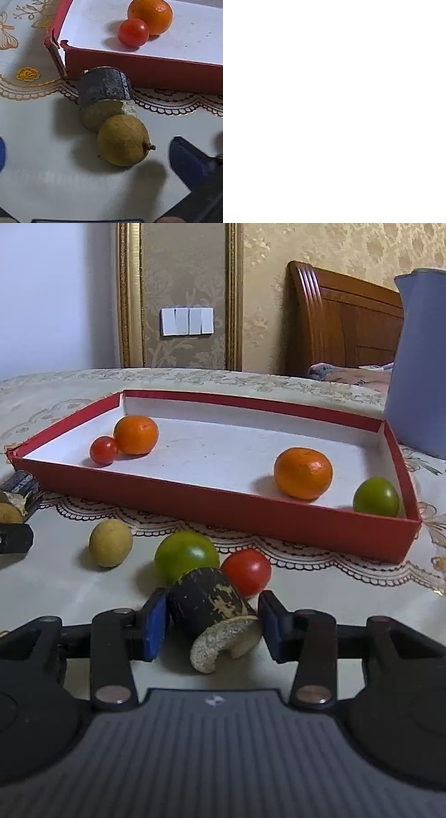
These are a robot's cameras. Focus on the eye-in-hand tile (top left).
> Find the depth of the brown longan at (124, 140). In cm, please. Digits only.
14.7
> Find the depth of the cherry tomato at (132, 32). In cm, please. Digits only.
24.5
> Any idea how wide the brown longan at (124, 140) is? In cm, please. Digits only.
2.9
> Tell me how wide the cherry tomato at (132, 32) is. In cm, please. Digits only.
2.8
